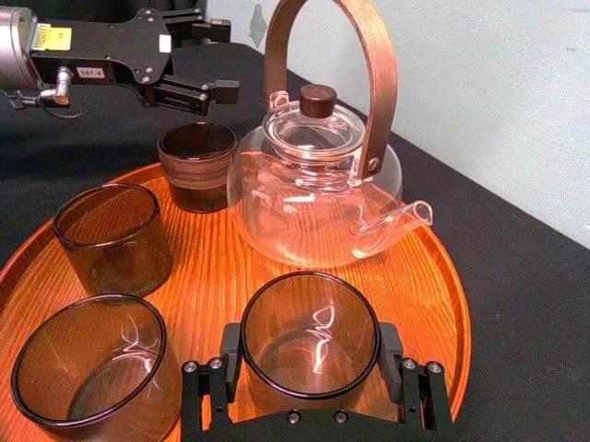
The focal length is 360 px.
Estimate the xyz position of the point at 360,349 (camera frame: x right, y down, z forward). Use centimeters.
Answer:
(3.3, 6.3, 18.7)

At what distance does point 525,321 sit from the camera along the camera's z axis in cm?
26.3

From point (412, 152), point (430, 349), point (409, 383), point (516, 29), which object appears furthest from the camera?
point (412, 152)

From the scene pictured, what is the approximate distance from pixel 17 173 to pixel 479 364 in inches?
18.63

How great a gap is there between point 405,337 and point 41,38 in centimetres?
34.8

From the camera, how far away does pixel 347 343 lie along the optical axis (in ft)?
0.656

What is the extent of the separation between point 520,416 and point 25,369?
0.265 m

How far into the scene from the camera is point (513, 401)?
8.61 inches

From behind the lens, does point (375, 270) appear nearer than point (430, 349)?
No

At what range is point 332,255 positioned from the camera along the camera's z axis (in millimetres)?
269

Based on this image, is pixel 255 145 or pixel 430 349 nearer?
pixel 430 349

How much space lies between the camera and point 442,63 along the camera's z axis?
39.9 centimetres

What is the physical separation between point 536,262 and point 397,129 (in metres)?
0.253

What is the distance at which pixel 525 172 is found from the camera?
0.359 meters

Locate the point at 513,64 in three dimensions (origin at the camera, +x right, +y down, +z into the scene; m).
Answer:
(0.201, -0.151, 0.336)

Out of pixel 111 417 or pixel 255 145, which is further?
pixel 255 145

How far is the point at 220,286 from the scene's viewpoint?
27.7 cm

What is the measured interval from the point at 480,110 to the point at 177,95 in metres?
0.301

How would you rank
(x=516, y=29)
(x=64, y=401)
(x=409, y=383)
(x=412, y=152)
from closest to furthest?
(x=409, y=383) < (x=64, y=401) < (x=516, y=29) < (x=412, y=152)

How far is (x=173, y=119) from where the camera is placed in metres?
0.501

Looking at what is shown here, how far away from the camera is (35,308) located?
257 millimetres

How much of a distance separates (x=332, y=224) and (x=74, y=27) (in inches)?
10.13

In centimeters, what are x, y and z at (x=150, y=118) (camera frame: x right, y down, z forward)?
(-20.3, -15.0, 50.1)
